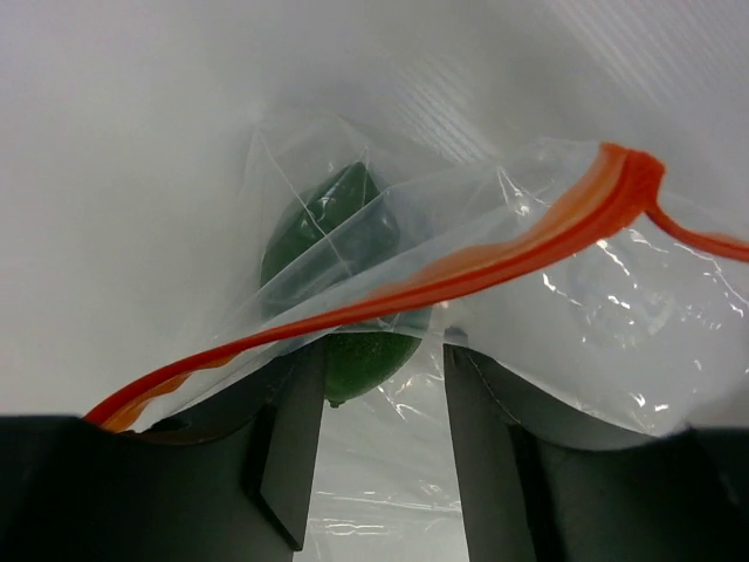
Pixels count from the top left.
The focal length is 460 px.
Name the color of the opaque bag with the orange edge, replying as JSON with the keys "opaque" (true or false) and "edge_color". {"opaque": false, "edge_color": "orange"}
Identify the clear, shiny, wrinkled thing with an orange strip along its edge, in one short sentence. It is a clear plastic bag.
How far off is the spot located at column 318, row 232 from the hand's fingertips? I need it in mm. 54 millimeters
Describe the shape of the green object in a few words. Rounded, like an oval
